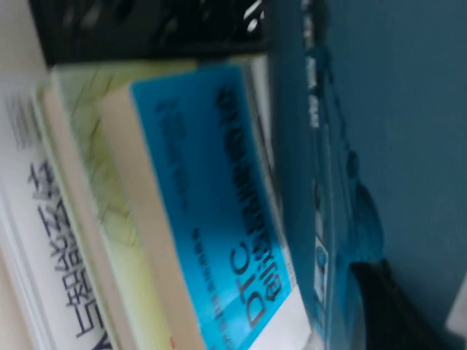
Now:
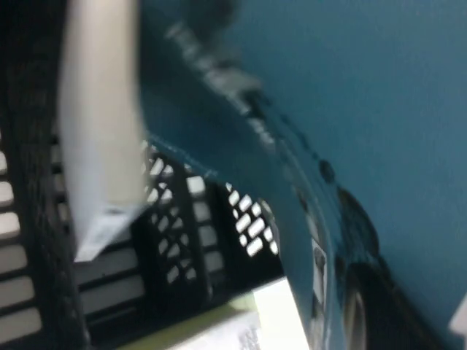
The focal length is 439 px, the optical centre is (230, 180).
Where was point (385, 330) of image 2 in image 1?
on the gripper
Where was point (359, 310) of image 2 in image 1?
on the gripper
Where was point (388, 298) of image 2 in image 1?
on the gripper
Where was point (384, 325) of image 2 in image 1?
on the gripper
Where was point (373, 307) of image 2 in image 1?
on the gripper
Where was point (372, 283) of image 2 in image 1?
on the gripper
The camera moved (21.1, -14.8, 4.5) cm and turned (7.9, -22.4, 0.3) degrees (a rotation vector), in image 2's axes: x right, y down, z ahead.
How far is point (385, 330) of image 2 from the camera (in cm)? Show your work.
In image 1: it moves with the camera, so can't triangulate
Depth ≈ 7.6 cm
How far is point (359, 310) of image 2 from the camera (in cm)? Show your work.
In image 1: it moves with the camera, so can't triangulate
Depth ≈ 9.5 cm
